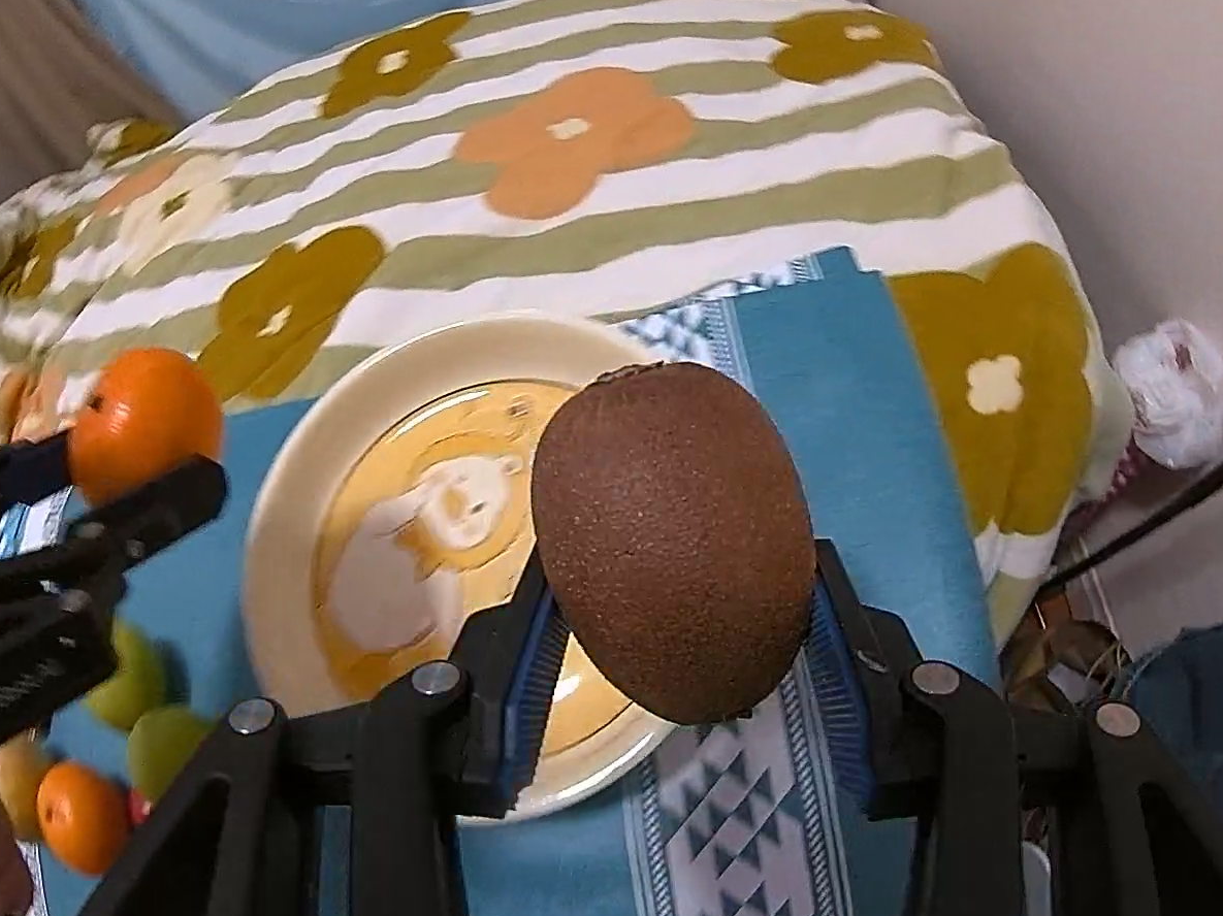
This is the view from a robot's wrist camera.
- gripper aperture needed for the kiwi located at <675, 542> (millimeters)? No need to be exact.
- 44 mm
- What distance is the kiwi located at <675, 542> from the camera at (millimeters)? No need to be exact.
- 94 mm
